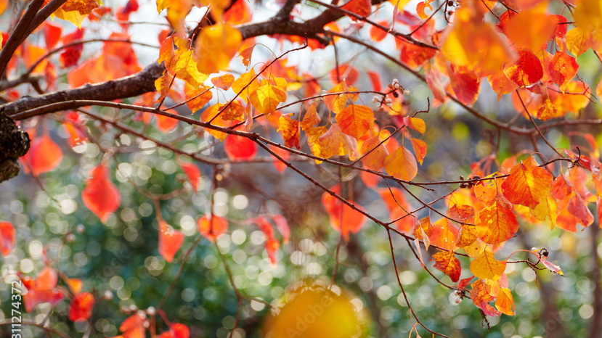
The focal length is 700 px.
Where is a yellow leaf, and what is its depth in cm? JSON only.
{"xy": [217, 47], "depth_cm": 63.9}
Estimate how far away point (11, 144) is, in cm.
87.5
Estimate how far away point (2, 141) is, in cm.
86.6
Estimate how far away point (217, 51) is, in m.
0.639
